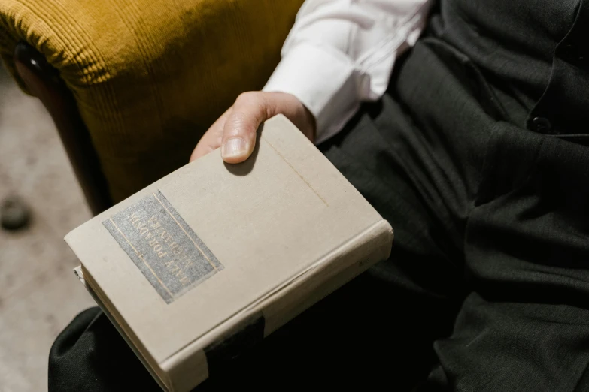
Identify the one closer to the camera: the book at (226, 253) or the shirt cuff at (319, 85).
the book
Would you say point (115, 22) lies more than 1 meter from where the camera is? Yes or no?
no
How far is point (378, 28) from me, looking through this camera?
approx. 73.6 centimeters
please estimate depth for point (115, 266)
approx. 54.6 centimeters
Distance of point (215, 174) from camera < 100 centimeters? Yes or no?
yes
